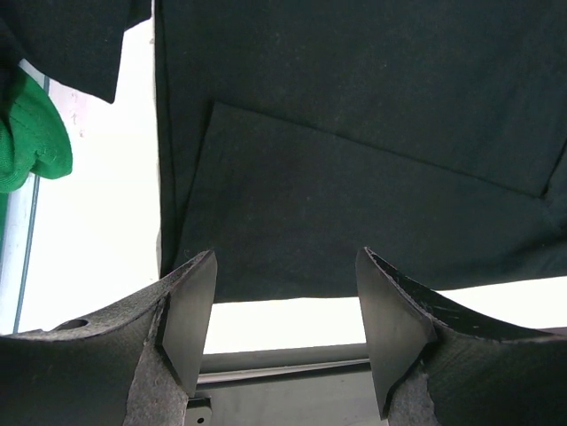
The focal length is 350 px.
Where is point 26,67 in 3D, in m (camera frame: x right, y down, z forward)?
(-0.118, -0.066, 0.154)

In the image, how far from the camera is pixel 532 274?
0.46m

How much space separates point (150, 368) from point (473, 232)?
0.41m

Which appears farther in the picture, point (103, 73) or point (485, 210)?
point (485, 210)

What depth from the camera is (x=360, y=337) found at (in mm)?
380

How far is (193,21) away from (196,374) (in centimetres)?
22.6

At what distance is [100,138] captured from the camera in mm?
235

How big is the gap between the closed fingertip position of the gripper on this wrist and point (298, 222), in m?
0.16

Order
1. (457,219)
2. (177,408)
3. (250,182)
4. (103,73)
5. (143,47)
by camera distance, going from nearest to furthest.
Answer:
(177,408) < (103,73) < (143,47) < (250,182) < (457,219)

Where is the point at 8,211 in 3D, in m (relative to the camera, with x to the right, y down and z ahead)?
(-0.134, -0.001, 0.164)

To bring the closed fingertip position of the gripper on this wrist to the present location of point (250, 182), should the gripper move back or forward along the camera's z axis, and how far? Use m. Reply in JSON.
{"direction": "forward", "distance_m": 0.135}

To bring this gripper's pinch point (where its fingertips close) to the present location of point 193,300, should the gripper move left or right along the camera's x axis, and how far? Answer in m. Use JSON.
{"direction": "left", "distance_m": 0.029}

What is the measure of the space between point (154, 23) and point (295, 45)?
10.4cm

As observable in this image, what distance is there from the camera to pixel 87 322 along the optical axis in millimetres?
75

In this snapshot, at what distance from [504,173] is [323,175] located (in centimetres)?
24.1

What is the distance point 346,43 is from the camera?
0.29m

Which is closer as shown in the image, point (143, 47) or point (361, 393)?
point (143, 47)

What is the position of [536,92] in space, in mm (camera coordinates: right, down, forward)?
(282, -138, 390)

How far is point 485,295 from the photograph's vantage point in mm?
449

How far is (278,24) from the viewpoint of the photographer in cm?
26.3

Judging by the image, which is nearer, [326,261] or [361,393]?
[326,261]

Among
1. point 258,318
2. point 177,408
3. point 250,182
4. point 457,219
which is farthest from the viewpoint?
point 457,219

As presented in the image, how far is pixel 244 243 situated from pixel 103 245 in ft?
0.35

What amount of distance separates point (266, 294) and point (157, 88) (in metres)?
0.19

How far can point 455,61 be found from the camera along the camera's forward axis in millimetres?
335

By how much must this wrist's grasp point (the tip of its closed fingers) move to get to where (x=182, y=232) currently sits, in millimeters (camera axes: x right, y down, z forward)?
(-81, -4, 121)

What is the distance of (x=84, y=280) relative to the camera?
9.97 inches
